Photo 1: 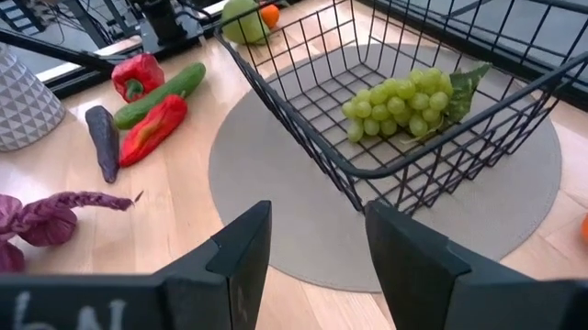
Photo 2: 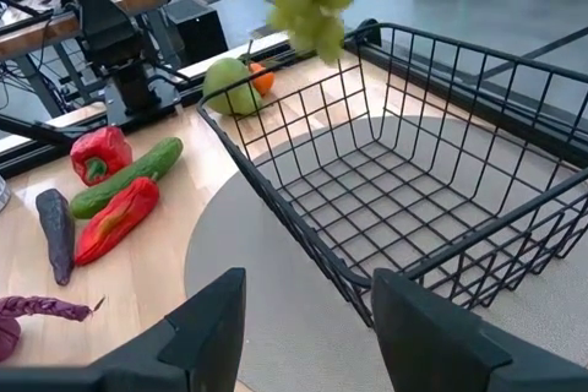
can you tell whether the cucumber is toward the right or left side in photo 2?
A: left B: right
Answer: A
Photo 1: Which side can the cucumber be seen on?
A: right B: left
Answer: B
